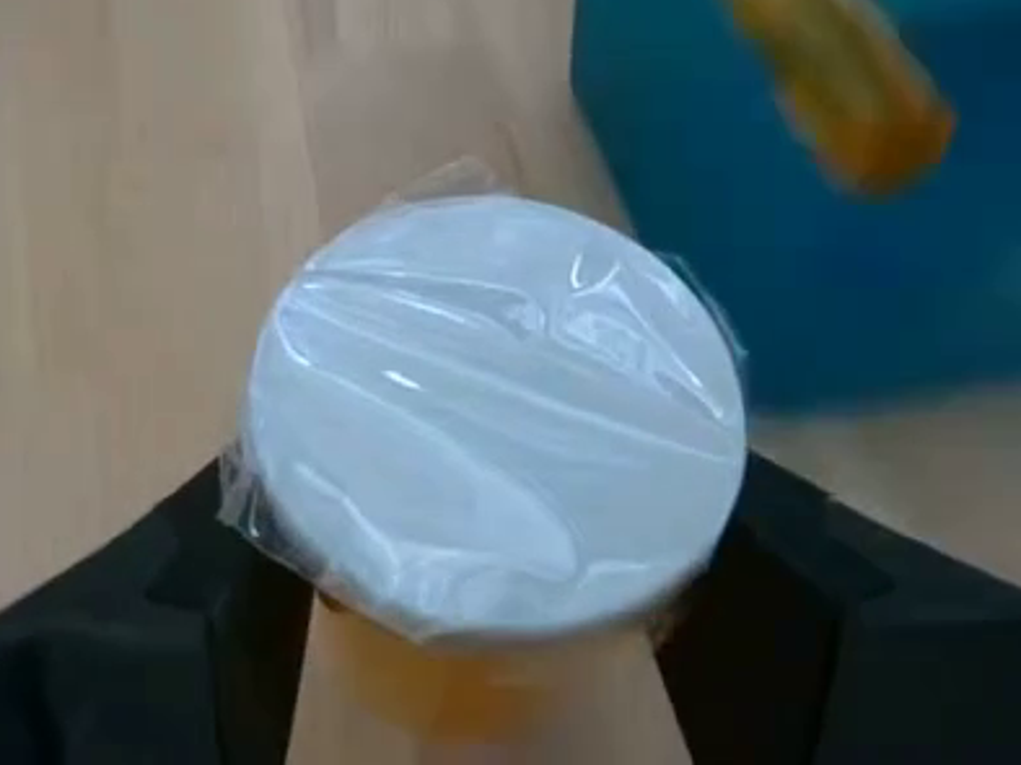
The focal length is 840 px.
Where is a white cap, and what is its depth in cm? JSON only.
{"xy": [496, 439], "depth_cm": 7.3}
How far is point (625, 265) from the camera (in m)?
0.085
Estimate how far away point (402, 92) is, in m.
0.206
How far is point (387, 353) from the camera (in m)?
0.079
